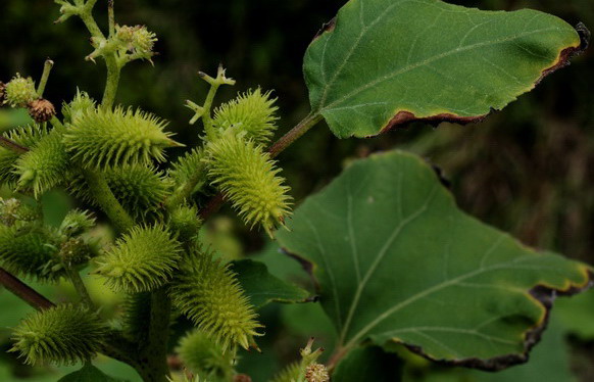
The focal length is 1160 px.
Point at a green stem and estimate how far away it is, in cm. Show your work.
Position in the image: (273, 154)
Edge pixels: (200, 217), (319, 114)
Apparent size = √((319 - 200)² + (217 - 114)²) = 157 px
True size ≈ 3.3 cm
Depth = focal length · true size / apparent size = 1160 · 3.3 / 157 = 24.4 cm
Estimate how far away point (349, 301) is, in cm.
32.9
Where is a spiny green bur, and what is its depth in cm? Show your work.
Position in the image: (117, 138)
Edge pixels: (64, 138), (179, 143)
Apparent size = √((179 - 64)² + (143 - 138)²) = 115 px
True size ≈ 2.2 cm
Depth = focal length · true size / apparent size = 1160 · 2.2 / 115 = 22.2 cm
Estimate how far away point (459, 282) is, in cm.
32.8
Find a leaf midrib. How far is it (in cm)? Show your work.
Position in the image: (423, 63)
Edge pixels: (318, 106), (555, 27)
Apparent size = √((555 - 318)² + (106 - 27)²) = 250 px
True size ≈ 5.5 cm
Depth = focal length · true size / apparent size = 1160 · 5.5 / 250 = 25.5 cm
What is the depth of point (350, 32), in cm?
25.7
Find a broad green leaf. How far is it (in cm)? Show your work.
Position in the image: (265, 285)
Edge pixels: (232, 269), (303, 301)
Apparent size = √((303 - 232)² + (301 - 269)²) = 78 px
True size ≈ 1.8 cm
Depth = focal length · true size / apparent size = 1160 · 1.8 / 78 = 26.8 cm
